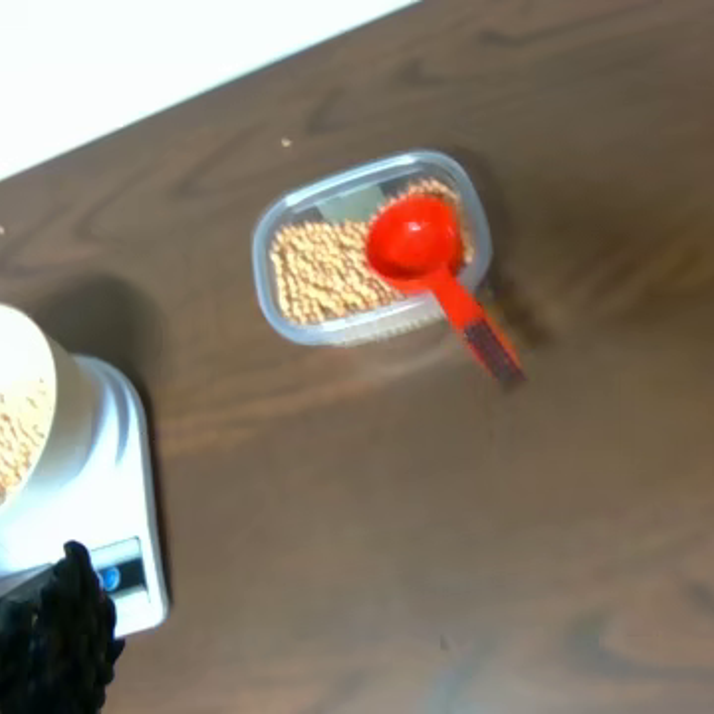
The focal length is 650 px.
Operator: Which of the scoop at pixel (415, 254) or the scale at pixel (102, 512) is nearest the gripper's fingertips?
Robot: The fingertips lie closer to one of the scoop at pixel (415, 254) and the scale: the scoop.
